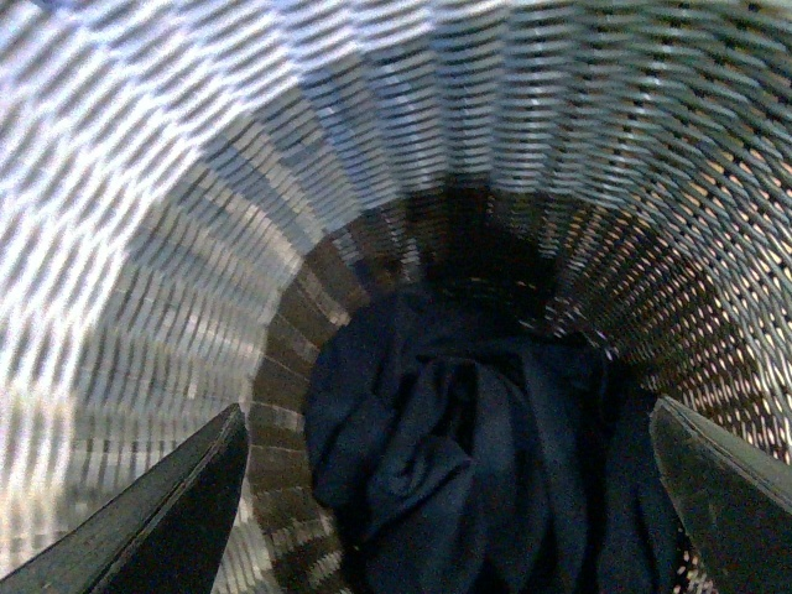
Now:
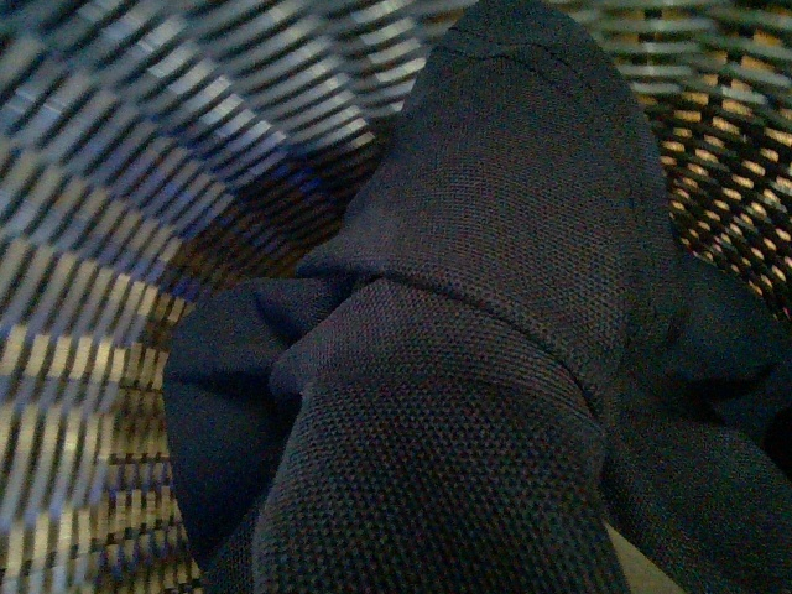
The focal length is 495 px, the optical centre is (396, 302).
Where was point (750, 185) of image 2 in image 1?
[649, 262]
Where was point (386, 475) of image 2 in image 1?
on the gripper
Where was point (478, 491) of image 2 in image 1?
on the gripper
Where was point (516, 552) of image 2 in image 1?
on the gripper
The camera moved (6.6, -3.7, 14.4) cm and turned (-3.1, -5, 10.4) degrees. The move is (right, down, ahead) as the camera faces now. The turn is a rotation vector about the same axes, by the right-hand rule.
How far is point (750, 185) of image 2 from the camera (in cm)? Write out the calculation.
In image 1: (649, 262)
Lens distortion: small
Corrected for the turn = (649, 262) rotated by (3.1, 5, -10.4) degrees = (694, 180)
Parallax in x = 694 - 750 = -56 px
Pixels from centre = 694 - 396 = 298 px
Depth = (focal length · move right - pixels from centre · move ahead) / parallax = (495 · 6.6 - 298 · 14.4) / (-56) = (3267 - 4291.2) / (-56) = -1024.2 / (-56) = 18.3 cm
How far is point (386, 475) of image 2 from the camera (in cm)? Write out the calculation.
In image 1: it moves with the camera, so can't triangulate
Depth ≈ 5.9 cm
